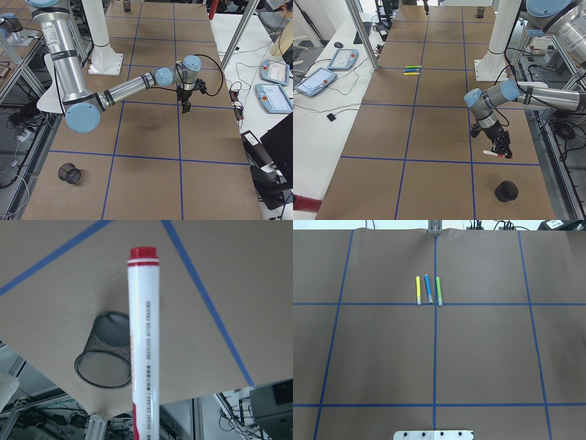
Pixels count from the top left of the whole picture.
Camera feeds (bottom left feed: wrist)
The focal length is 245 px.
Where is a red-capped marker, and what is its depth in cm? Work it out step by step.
Location: (144, 356)
Opposite edges: (131, 359), (159, 359)
Apparent span = 159 - 131 = 28 px
True span ~ 1.4 cm
Depth = focal length * true span / apparent span = 245 * 1.4 / 28 = 12.2 cm
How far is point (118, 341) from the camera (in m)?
0.409
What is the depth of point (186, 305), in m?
0.381
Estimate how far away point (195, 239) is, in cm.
30.8
